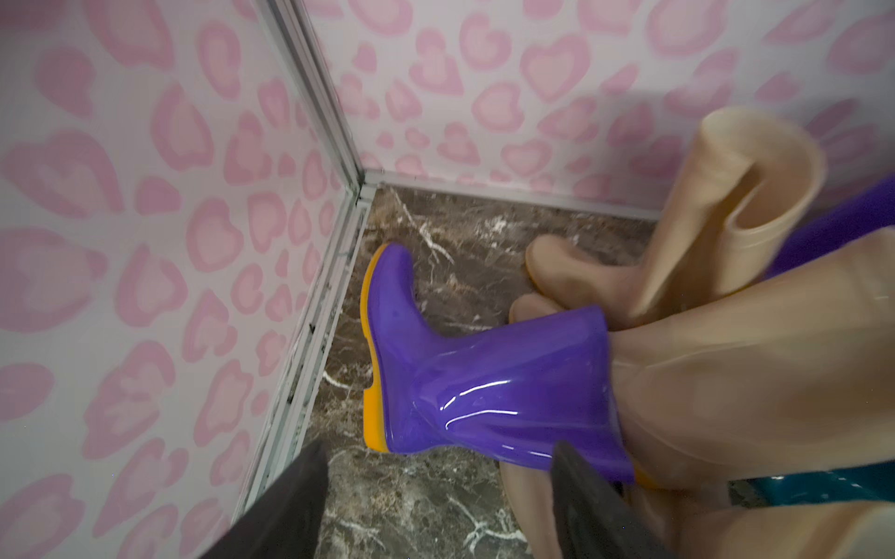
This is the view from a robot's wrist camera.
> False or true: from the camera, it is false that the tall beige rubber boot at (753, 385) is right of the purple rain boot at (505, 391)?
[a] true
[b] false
[b] false
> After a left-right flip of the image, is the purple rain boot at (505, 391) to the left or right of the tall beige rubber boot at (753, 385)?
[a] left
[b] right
[b] right
